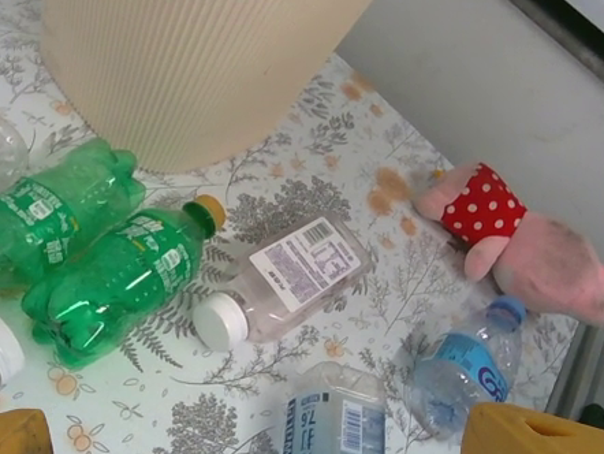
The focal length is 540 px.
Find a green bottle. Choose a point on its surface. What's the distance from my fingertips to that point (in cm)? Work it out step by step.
Where the fingertips would meet: at (256, 433), depth ≈ 9.3 cm
Green bottle: at (49, 218), depth ≈ 32.9 cm
Ahead = object depth − fingertip depth = 32.9 − 9.3 = 23.6 cm
Right of the fingertips ≈ -12.2 cm
Down from the fingertips ≈ -4.4 cm
Straight-line distance = √(ahead² + right² + down²) = √(23.6² + (-12.2)² + (-4.4)²) = 26.9 cm
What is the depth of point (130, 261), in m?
0.334
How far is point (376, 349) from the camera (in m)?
0.455
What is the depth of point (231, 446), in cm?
35.9
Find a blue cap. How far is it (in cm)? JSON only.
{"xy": [511, 304], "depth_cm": 50.3}
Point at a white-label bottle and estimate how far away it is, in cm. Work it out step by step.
Position in the image: (280, 283)
Edges: (252, 252), (302, 320)
Span in the image = √((302 − 252)² + (320 − 252)²) = 84 px
Physical span ≈ 6.3 cm
Depth = focal length × physical span / span in the image = 540 × 6.3 / 84 = 40.5 cm
